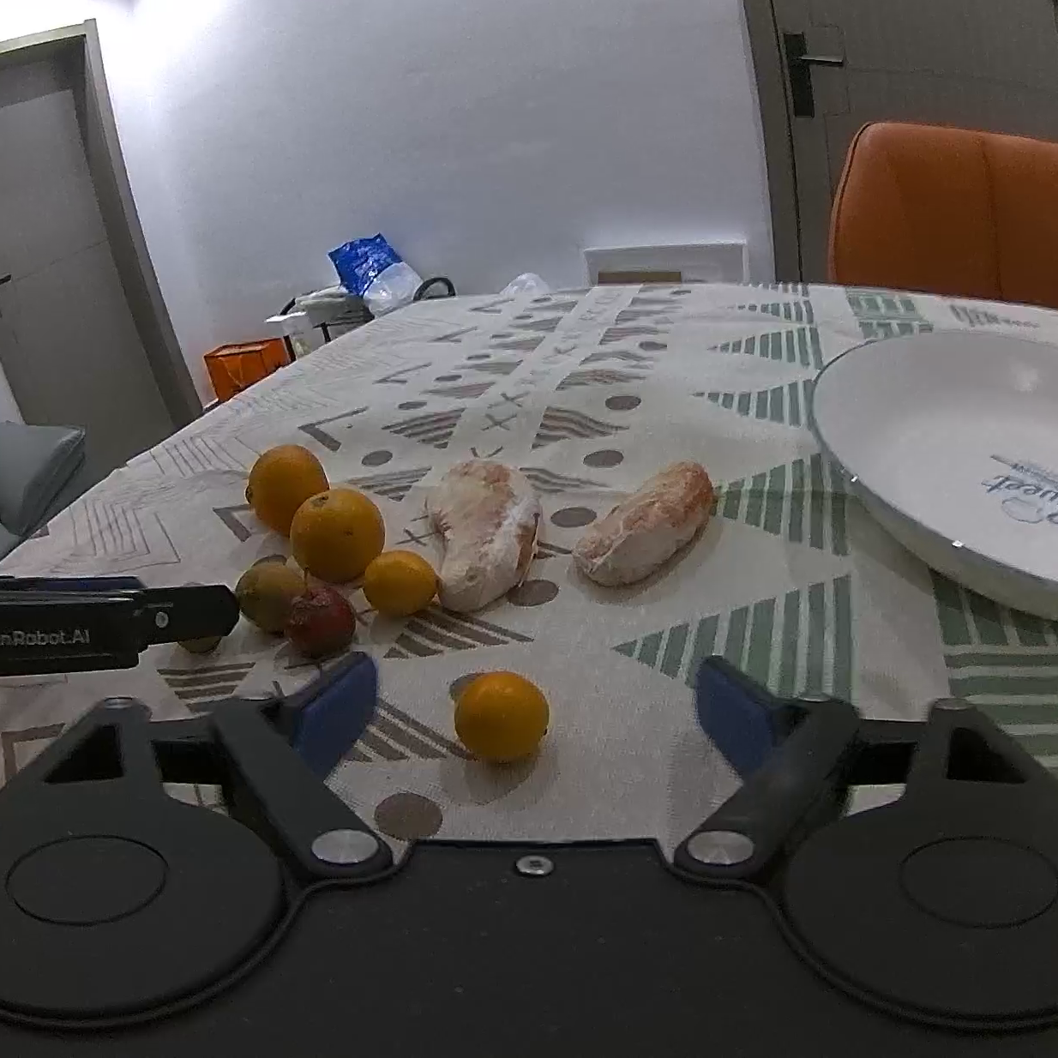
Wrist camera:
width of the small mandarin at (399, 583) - 2.7 cm
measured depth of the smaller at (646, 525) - 21.7 cm
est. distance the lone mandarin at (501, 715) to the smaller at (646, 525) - 8.9 cm
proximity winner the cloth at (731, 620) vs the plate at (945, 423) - the cloth
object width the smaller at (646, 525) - 2.8 cm
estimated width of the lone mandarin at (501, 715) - 2.6 cm
